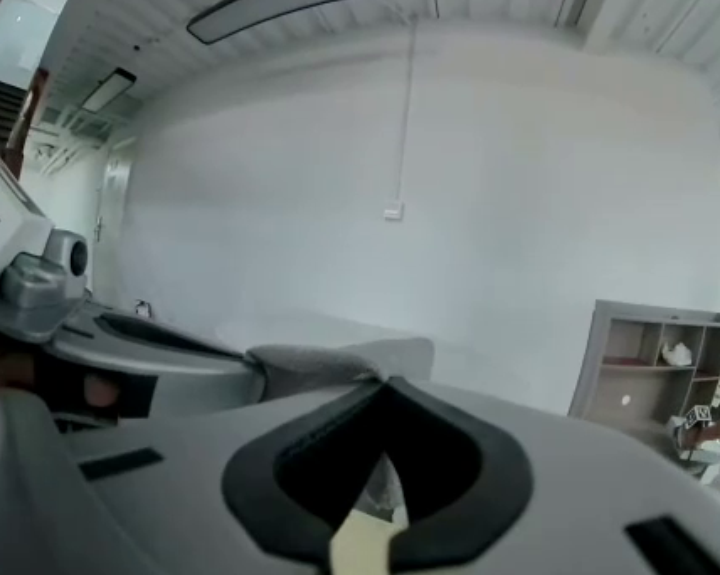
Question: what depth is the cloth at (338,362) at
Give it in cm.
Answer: Approximately 11.9 centimeters.

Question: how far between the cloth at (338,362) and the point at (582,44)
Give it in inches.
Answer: I'd say 74.0 inches.

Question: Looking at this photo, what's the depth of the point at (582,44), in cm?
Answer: 67.9 centimeters or so.

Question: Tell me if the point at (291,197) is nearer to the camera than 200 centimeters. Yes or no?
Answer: yes

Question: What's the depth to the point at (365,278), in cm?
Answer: It's roughly 126.2 centimeters from the lens.

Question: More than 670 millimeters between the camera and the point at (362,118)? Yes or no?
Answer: yes

